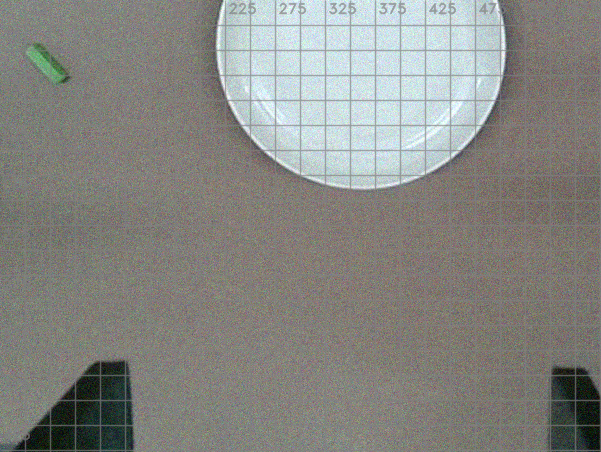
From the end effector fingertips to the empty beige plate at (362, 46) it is 366 mm.
